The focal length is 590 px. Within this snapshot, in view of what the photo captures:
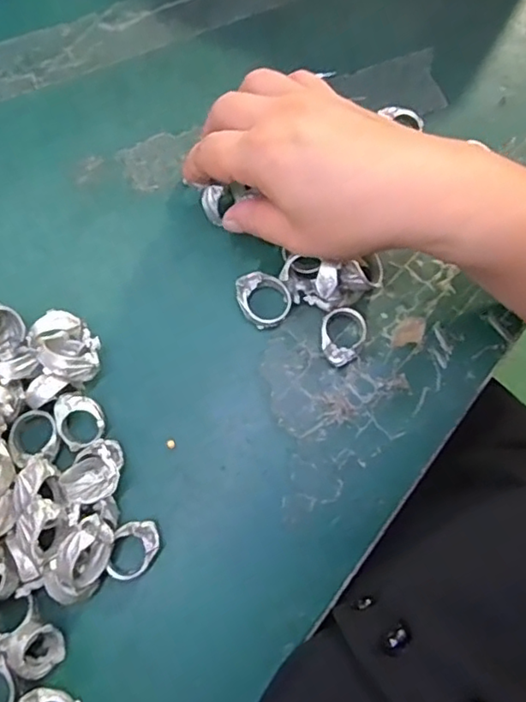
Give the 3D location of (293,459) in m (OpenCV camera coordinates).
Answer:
(0.015, 0.056, 0.307)

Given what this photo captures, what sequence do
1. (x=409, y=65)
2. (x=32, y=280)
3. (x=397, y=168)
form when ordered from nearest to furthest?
1. (x=397, y=168)
2. (x=32, y=280)
3. (x=409, y=65)

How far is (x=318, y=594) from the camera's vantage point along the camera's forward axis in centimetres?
29.1

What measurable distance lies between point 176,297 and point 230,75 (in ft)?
0.485

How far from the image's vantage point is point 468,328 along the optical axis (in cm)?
32.8

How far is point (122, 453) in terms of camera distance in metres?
0.305

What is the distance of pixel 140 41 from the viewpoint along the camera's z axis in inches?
14.40

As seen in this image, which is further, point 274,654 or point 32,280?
point 32,280

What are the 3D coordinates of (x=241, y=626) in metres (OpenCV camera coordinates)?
(-0.011, 0.131, 0.289)

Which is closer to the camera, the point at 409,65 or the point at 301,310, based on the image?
the point at 301,310

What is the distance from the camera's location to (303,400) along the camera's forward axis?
1.033 ft

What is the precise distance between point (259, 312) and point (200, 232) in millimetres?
60

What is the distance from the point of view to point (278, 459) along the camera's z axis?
1.008 feet

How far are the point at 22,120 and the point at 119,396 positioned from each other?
0.183m

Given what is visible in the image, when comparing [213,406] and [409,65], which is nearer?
[213,406]

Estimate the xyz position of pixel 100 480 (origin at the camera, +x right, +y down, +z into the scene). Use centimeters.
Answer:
(-7.5, 5.9, 27.3)

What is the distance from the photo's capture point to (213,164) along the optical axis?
270mm

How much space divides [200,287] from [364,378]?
0.103 metres

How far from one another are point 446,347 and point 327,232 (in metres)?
0.111

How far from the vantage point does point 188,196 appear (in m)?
0.343

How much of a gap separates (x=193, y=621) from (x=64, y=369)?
136 mm

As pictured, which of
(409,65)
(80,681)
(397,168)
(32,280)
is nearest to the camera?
(397,168)

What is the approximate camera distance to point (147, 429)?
0.308 m
